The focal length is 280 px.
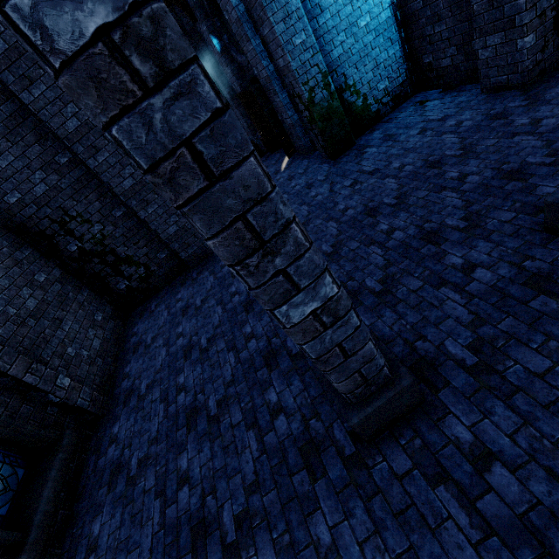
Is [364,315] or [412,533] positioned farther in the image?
[364,315]

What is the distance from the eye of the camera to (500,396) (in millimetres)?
2461

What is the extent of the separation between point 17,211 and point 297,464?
8171mm

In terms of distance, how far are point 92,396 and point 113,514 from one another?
7.93 ft

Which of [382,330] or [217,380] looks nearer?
[382,330]

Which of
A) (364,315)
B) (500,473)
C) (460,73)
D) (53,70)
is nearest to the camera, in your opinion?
(53,70)

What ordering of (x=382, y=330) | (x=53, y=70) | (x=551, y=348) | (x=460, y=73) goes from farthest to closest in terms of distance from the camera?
(x=460, y=73), (x=382, y=330), (x=551, y=348), (x=53, y=70)

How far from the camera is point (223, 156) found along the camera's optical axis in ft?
4.18

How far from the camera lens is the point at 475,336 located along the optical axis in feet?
9.50

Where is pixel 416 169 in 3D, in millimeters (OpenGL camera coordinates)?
(2734, 2192, -5590)

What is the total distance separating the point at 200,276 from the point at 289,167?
5253 mm

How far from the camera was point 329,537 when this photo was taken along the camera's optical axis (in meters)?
2.42

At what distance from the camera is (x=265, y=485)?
301cm

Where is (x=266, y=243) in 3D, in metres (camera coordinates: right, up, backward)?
(-0.07, 0.20, -1.54)

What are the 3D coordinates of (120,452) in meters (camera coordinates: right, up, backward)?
(-2.60, -2.83, -4.57)

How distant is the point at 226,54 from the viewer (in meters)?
10.9

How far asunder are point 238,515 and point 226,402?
4.55ft

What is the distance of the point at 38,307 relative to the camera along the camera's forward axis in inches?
232

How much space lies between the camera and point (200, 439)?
153 inches

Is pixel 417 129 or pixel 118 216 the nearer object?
pixel 417 129

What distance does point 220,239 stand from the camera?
1.46m

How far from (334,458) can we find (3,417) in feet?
16.0

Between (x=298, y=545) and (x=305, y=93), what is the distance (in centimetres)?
853
